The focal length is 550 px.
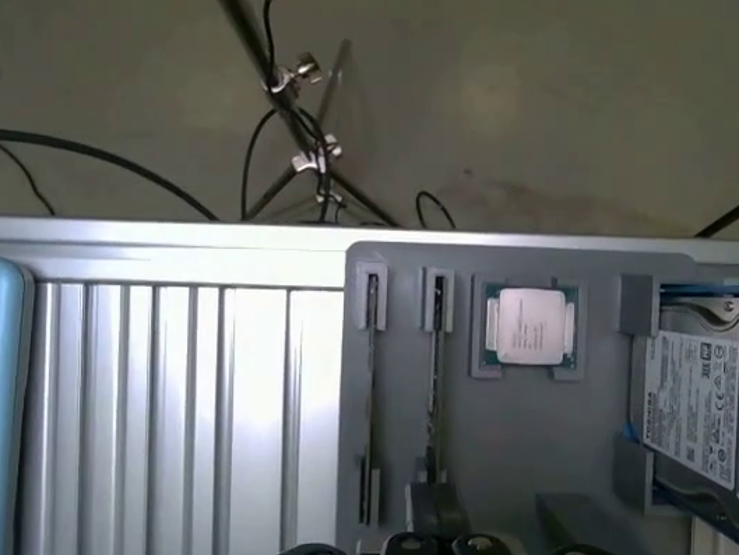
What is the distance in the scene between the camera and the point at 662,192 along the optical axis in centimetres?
118.8

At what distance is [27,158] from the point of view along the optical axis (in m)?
1.184

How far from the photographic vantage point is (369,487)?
0.966 ft

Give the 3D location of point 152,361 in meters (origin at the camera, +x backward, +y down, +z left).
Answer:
(-0.325, 0.049, 0.127)

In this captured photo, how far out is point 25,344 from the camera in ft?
1.004

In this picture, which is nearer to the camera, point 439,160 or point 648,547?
point 648,547

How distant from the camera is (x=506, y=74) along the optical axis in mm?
1201

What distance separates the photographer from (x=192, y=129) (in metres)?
1.190

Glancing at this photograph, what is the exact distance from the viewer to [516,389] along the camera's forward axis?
0.315 meters

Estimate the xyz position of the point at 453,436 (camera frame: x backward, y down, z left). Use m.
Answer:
(-0.315, 0.092, -0.049)

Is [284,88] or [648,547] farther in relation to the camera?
[284,88]

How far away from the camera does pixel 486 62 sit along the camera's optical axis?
1.201 metres

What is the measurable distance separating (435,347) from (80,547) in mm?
238

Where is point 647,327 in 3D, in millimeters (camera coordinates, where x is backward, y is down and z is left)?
(-284, 27, -147)

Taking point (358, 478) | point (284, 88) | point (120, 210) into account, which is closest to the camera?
point (358, 478)

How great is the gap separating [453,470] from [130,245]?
23.0 centimetres

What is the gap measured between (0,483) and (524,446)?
0.939 ft

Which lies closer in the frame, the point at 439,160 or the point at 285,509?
the point at 285,509

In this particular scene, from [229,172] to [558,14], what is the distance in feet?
2.617

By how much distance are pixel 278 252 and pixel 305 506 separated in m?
0.150

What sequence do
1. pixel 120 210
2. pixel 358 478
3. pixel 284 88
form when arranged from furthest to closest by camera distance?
pixel 120 210
pixel 284 88
pixel 358 478

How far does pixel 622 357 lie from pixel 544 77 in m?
1.036

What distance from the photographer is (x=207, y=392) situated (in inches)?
12.75
